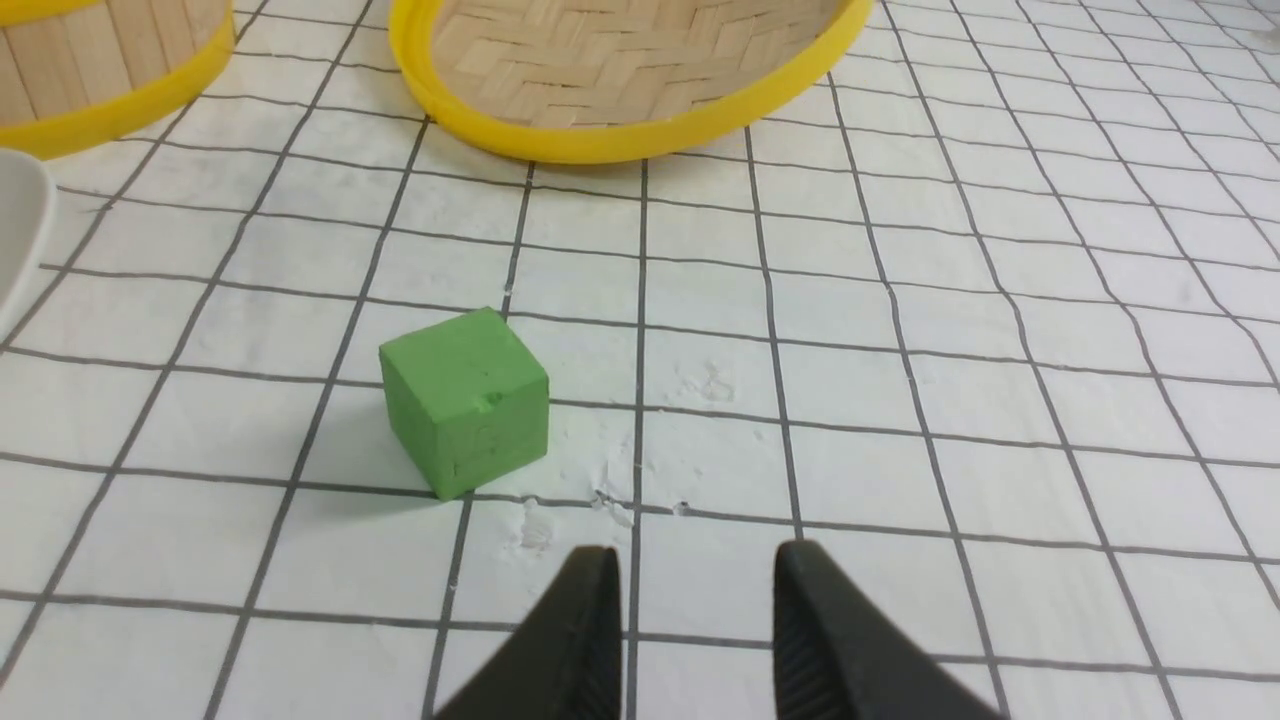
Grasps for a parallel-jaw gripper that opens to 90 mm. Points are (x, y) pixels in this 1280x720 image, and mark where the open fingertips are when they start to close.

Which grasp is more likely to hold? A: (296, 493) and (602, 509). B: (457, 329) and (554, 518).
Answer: B

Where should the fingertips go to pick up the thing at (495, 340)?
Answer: [[324, 414], [606, 438]]

